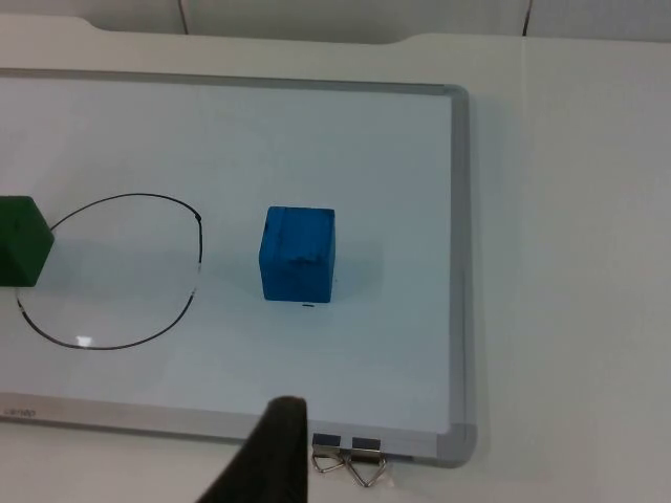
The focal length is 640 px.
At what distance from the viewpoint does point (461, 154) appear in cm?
58.1

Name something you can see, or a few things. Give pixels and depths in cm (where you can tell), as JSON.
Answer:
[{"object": "green cube", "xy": [21, 242], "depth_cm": 48.0}, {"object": "blue cube", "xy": [298, 254], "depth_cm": 44.2}, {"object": "ring", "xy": [110, 269]}]

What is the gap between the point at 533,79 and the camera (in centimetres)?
65.9

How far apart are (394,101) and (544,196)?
7.12 inches

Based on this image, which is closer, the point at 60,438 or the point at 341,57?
the point at 60,438

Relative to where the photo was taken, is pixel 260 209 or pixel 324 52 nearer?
pixel 260 209

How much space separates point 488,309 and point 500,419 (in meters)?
0.089

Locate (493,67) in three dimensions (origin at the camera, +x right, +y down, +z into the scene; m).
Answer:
(0.167, -0.213, 0.675)

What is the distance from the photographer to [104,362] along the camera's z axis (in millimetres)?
452

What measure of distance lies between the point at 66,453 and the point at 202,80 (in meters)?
0.409

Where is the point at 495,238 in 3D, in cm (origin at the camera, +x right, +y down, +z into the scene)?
(13.1, -2.5, 51.9)

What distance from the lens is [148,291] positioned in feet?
1.610

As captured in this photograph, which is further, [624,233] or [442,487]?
[624,233]

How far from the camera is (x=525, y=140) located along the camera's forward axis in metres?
0.597

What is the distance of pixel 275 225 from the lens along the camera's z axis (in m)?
0.459

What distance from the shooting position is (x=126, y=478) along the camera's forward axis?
40.2cm

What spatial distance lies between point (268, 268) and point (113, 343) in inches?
4.94

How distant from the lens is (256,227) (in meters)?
0.531
